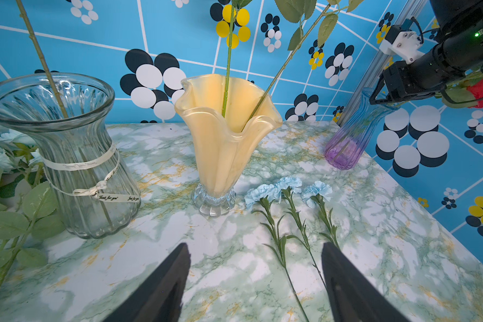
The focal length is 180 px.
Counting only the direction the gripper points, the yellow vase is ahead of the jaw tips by 5 inches.
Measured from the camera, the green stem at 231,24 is 12 inches away.
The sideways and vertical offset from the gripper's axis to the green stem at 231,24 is 1 inch to the left and 5 inches up.
